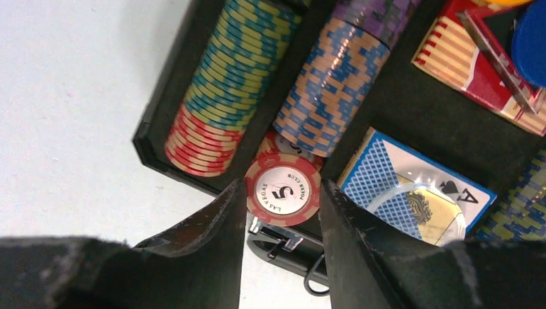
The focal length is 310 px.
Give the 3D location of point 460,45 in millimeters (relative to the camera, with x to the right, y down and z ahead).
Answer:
(99, -58, 156)

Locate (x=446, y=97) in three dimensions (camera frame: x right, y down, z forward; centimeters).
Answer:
(10.1, -3.3, 17.3)

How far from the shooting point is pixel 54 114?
232 mm

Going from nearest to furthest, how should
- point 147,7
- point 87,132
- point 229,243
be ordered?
point 229,243 < point 147,7 < point 87,132

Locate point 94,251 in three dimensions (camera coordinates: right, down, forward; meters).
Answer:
(-0.020, 0.011, 0.035)

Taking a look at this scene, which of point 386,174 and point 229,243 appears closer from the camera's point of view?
point 229,243

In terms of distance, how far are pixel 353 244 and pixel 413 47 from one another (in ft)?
0.447

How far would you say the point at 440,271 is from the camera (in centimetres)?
3.8

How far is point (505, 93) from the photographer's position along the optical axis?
16.3 centimetres

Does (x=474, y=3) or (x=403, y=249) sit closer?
(x=403, y=249)

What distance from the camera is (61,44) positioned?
216 millimetres

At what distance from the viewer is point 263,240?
0.221 m

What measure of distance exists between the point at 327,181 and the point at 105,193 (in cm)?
19.8

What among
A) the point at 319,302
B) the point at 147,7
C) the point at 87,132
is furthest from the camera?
the point at 319,302

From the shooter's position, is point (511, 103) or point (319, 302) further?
point (319, 302)

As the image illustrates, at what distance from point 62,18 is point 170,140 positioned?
0.126 metres

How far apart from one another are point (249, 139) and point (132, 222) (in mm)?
144

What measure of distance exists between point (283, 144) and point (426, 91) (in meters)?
0.088

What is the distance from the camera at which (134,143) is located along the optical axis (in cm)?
18.4

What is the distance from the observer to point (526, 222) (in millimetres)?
182

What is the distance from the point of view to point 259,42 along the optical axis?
152mm

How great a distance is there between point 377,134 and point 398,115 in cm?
1.9

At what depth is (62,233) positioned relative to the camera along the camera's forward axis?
26.3 centimetres
